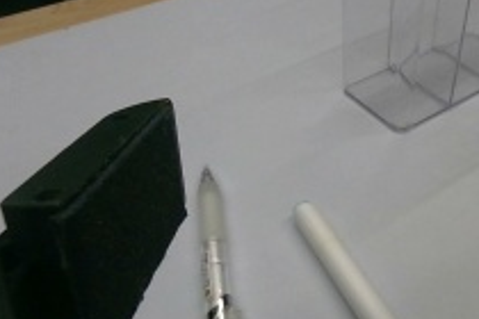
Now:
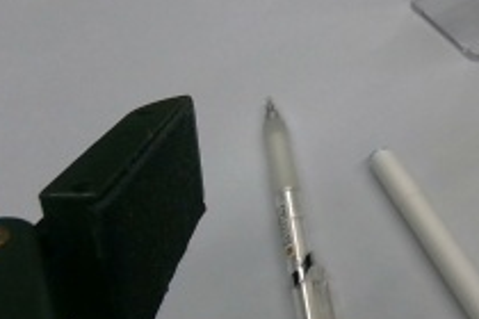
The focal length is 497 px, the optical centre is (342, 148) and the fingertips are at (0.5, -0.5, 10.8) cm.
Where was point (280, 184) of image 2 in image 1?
[207, 235]
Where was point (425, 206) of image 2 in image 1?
[340, 251]
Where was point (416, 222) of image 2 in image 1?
[332, 266]
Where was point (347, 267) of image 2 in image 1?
[265, 312]
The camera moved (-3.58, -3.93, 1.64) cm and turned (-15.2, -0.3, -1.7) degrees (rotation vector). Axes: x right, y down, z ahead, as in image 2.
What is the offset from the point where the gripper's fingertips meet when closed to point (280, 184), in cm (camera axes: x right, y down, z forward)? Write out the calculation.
Same point in image 1: (207, 235)
Lens distortion: small
With the camera's turn undone = (207, 235) rotated by (15.2, 0.3, 1.7) degrees = (211, 98)
Parallax in y = 98 - 184 = -86 px
Pixels from centre = 98 - 148 = -50 px
Depth = (focal length * move down - pixels from centre * move ahead) / parallax = (497 * (-3.93) - (-50) * 1.64) / (-86) = (-1953.21 - (-82)) / (-86) = -1871.21 / (-86) = 21.8 cm
Right of the camera = (x - centre x) * depth / focal length = (280 - 342) * 21.8 / 497 = -2.7 cm
Down from the camera = (y - centre y) * depth / focal length = (184 - 148) * 21.8 / 497 = 1.6 cm
Offset = (right, down, depth) - fingertips = (-2.7, 1.6, 21.8) - (0.5, -0.5, 10.8) = (-3.2, 2.1, 11.0) cm
Between the fingers? no
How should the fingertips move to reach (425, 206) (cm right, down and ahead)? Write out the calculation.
Same point in image 1: (340, 251)
Lens distortion: small
With the camera's turn undone = (340, 251) rotated by (15.2, 0.3, 1.7) degrees = (342, 118)
Parallax in y = 118 - 206 = -88 px
Pixels from centre = 118 - 148 = -30 px
Depth = (focal length * move down - pixels from centre * move ahead) / parallax = (497 * (-3.93) - (-30) * 1.64) / (-88) = (-1953.21 - (-49.2)) / (-88) = -1904.01 / (-88) = 21.6 cm
Right of the camera = (x - centre x) * depth / focal length = (425 - 342) * 21.6 / 497 = 3.6 cm
Down from the camera = (y - centre y) * depth / focal length = (206 - 148) * 21.6 / 497 = 2.5 cm
Offset = (right, down, depth) - fingertips = (3.6, 2.5, 21.6) - (0.5, -0.5, 10.8) = (3.1, 3.0, 10.8) cm
Between the fingers? no
